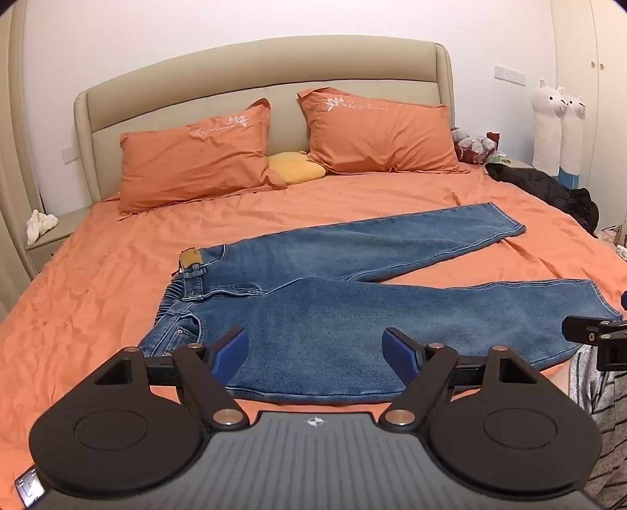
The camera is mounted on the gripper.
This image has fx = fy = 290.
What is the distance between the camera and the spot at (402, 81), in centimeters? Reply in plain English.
Approximately 121.2 centimeters.

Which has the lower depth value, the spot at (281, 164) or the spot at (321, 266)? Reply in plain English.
The spot at (321, 266) is closest.

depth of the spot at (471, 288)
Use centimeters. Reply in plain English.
About 49.8 centimeters.

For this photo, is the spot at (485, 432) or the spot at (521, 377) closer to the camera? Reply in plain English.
The spot at (485, 432) sits closer.

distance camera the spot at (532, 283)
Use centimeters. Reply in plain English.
Somewhere near 47.7 centimeters.

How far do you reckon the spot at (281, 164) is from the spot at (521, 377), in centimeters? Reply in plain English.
110.9 centimeters

